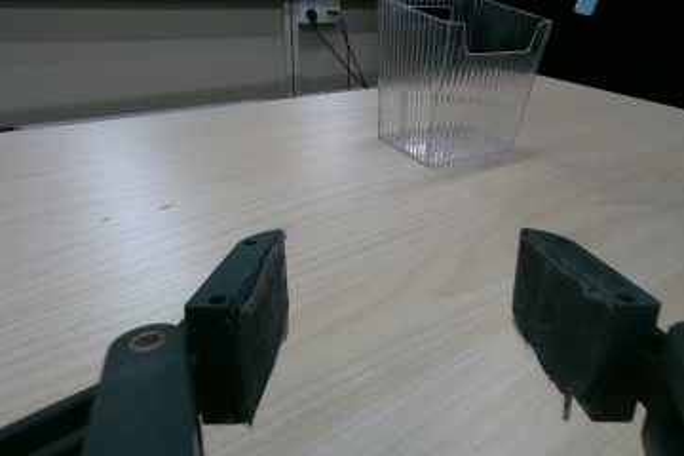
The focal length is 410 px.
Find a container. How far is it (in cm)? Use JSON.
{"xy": [456, 76], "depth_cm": 28.8}
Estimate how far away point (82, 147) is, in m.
0.324
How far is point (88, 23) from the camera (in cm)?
110.4
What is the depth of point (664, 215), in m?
0.277
